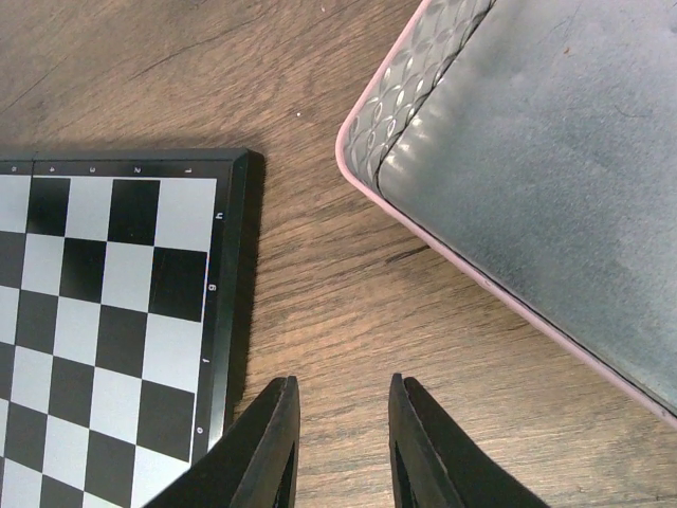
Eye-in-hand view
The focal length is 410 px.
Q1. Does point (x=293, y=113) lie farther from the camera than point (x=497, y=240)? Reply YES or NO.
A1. YES

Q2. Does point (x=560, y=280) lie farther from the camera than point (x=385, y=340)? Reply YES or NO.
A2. NO

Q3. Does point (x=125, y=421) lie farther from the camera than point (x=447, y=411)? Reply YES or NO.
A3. YES

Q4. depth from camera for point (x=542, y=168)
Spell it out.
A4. Fifteen centimetres

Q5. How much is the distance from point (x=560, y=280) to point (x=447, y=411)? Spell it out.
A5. Six centimetres

